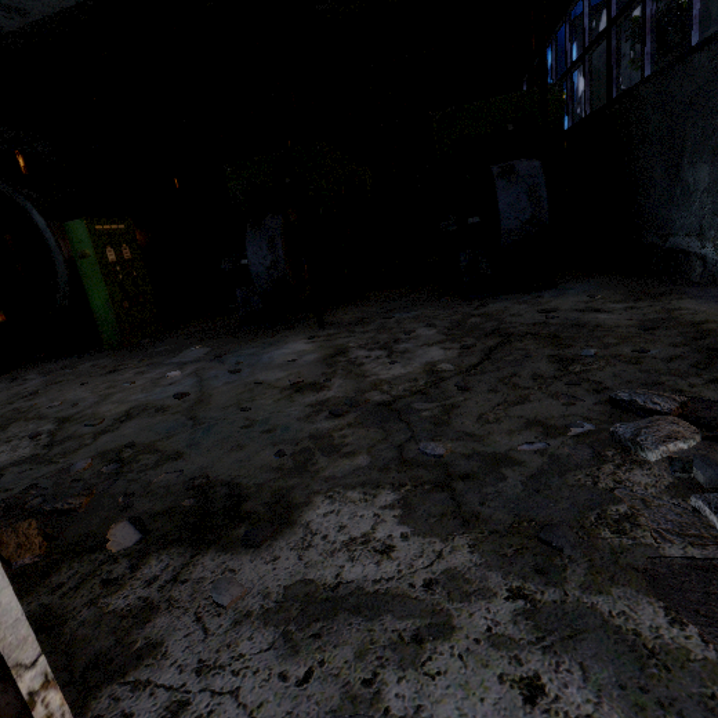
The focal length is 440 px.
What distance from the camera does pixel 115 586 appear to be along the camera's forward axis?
2.02 m

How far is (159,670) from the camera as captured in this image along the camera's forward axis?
1566mm

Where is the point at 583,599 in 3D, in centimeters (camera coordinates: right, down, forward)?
(80, 87, 164)

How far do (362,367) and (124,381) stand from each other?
3.40m

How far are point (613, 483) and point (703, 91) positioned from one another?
17.9 feet

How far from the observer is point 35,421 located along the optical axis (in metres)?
4.70

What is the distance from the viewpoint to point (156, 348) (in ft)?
25.3

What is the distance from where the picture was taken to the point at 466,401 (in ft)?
11.3

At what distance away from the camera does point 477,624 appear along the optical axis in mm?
1593

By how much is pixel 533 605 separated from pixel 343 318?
20.1 ft

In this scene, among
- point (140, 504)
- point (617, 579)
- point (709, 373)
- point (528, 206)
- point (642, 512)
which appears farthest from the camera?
point (528, 206)

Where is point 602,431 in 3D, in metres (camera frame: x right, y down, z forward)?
(1.44, 0.43, 2.73)

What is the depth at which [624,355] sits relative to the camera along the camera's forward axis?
3.85 m

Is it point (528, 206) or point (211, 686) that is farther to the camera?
point (528, 206)

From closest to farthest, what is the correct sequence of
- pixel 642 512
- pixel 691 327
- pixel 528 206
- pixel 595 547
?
pixel 595 547 → pixel 642 512 → pixel 691 327 → pixel 528 206

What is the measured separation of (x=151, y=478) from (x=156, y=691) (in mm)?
1726

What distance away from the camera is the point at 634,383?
3.31 metres

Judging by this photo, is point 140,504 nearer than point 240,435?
Yes

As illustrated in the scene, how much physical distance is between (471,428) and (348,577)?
1.46m

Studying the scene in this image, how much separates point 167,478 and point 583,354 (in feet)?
11.5

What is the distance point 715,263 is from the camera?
17.9 ft

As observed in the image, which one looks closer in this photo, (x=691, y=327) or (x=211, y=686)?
(x=211, y=686)

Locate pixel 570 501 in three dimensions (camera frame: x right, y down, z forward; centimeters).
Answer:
(99, 68, 216)
